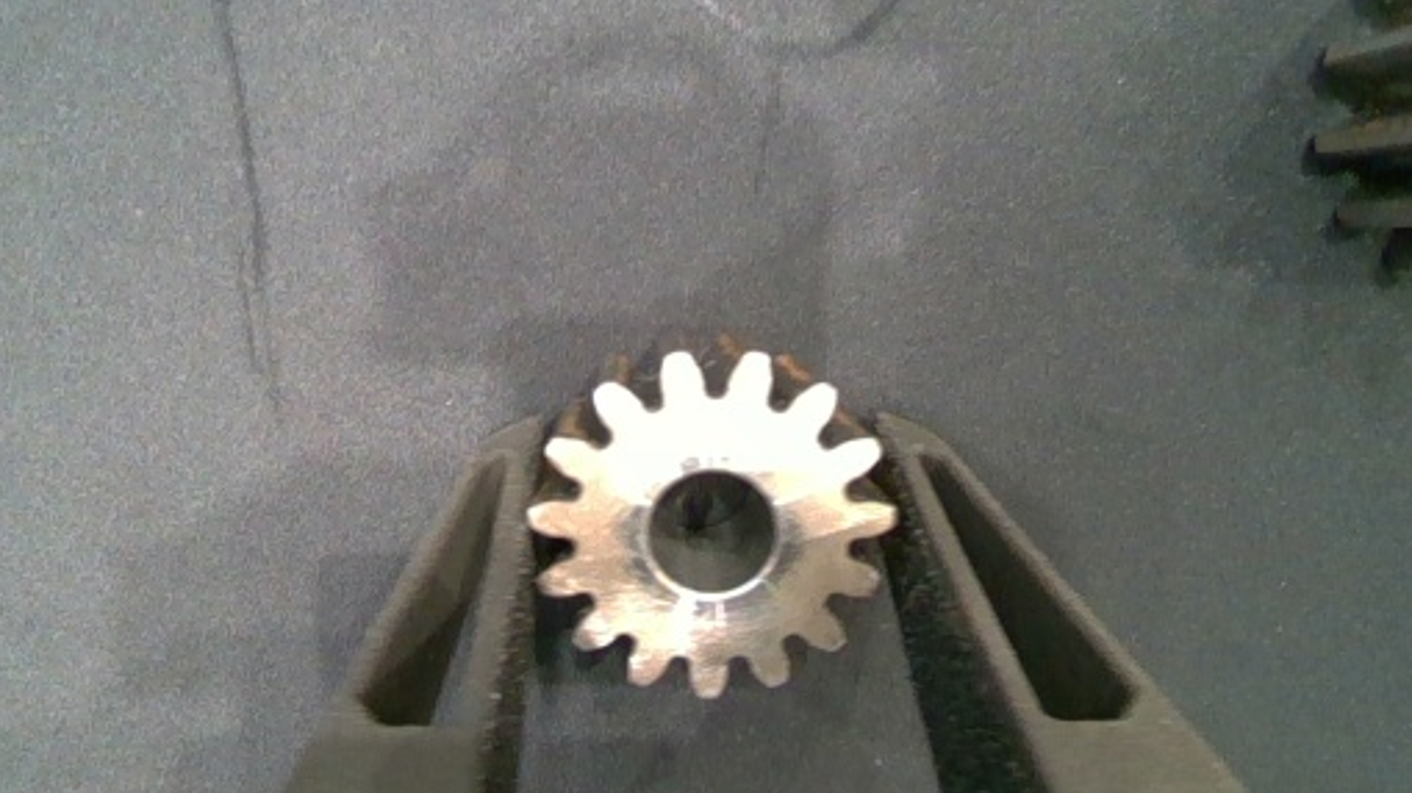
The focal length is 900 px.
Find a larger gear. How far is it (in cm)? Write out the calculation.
Pixel: (714, 519)
Edge pixels: (681, 354), (736, 654)
Size in pixels = sqrt((736 - 681)**2 + (654 - 354)**2) = 305 px
True size ~ 3.5 cm
Depth = focal length * true size / size in pixels = 900 * 3.5 / 305 = 10.3 cm
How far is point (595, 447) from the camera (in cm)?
10.3
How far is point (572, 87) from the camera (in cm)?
11.0
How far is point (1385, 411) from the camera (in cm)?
12.1
